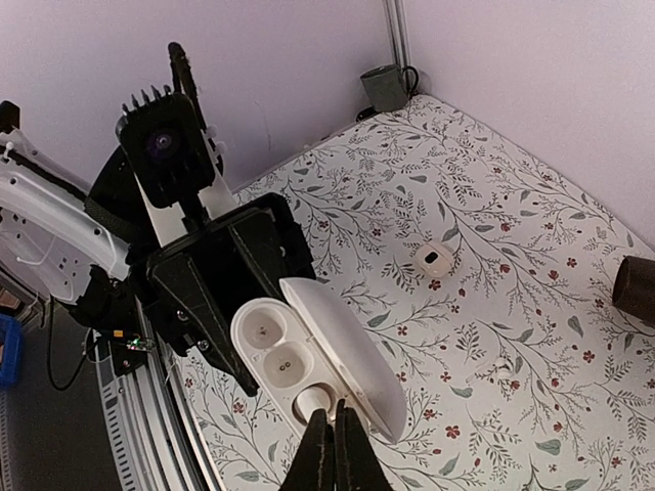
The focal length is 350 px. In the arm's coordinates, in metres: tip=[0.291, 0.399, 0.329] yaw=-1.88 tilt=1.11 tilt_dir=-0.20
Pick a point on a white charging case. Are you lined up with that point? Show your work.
White charging case: at (305, 347)
Going straight down, the gripper lands at: (396, 457)
Gap right in the picture ≈ -0.008 m
Gap up in the picture ≈ 0.024 m
Picture right, in the arm's axes = (cos(yaw), sin(yaw)) = (cos(-1.88), sin(-1.88)) = (-0.304, -0.953)
Picture up, in the arm's axes = (-sin(yaw), cos(yaw)) = (0.953, -0.304)
Move = gap right × picture right + gap up × picture up = -0.008 × (-0.304, -0.953) + 0.024 × (0.953, -0.304) = (0.025, 0.000) m
Goal = tip + move = (0.291, 0.399) + (0.025, 0.000) = (0.316, 0.399) m
Length of the move = √(0.025² + 0.000²) = 0.025 m
Lined up (within 0.02 m)? 0.025 ≥ 0.02, so no
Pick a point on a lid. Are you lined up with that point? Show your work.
Lid: at (346, 345)
Going straight down, the gripper lands at: (396, 457)
Gap right in the picture ≈ 0.007 m (measured parallel to the ground, though from here the point appears left of the landing spot)
Gap up in the picture ≈ 0.021 m
Picture right, in the arm's axes = (cos(yaw), sin(yaw)) = (cos(-1.88), sin(-1.88)) = (-0.304, -0.953)
Picture up, in the arm's axes = (-sin(yaw), cos(yaw)) = (0.953, -0.304)
Move = gap right × picture right + gap up × picture up = 0.007 × (-0.304, -0.953) + 0.021 × (0.953, -0.304) = (0.018, -0.013) m
Goal = tip + move = (0.291, 0.399) + (0.018, -0.013) = (0.309, 0.386) m
Length of the move = √(0.018² + (-0.013)²) = 0.022 m
Lined up (within 0.02 m)? 0.022 ≥ 0.02, so no
